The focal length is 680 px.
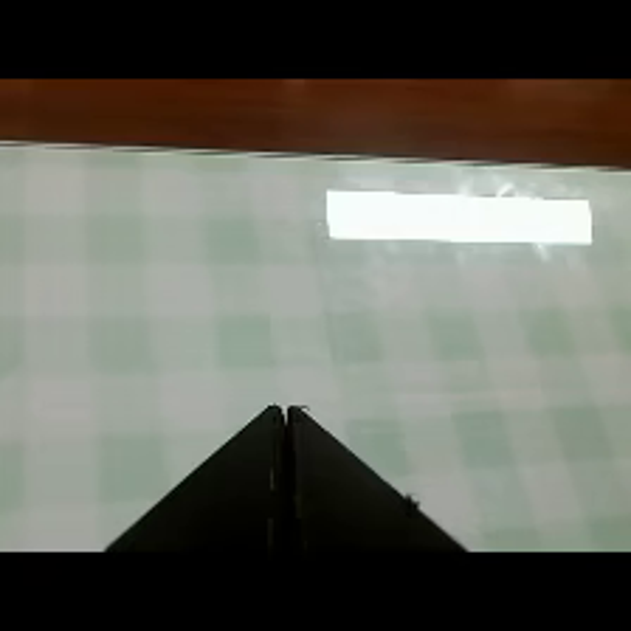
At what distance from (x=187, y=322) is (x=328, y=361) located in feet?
0.315

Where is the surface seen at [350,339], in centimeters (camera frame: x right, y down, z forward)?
(3.9, 0.9, 46.2)

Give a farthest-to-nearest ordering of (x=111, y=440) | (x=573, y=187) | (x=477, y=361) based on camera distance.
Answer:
(x=573, y=187) → (x=477, y=361) → (x=111, y=440)

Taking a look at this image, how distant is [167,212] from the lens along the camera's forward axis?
18.56 inches

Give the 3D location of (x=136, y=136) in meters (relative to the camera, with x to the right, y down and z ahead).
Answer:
(-0.116, -0.140, 0.496)

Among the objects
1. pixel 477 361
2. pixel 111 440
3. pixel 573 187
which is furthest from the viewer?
pixel 573 187

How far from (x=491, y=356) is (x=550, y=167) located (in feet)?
0.672

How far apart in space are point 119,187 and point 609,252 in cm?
39.3

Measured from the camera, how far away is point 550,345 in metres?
0.500

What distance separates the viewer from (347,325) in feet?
1.529

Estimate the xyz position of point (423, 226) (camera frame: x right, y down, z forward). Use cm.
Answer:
(10.0, -7.7, 52.1)

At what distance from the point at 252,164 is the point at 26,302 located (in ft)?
0.635

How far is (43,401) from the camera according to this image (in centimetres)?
39.4

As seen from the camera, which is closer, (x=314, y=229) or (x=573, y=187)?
(x=314, y=229)

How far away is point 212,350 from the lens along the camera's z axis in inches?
17.07

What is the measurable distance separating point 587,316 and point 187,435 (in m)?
0.320

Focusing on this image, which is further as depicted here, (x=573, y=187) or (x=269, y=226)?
(x=573, y=187)

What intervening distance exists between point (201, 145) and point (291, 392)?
0.206m

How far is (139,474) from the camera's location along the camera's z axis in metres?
0.389

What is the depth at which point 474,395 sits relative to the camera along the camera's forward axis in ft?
1.526

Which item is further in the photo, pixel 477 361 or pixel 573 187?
pixel 573 187

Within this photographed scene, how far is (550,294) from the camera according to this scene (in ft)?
1.710

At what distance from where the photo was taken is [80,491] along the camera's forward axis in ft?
1.237
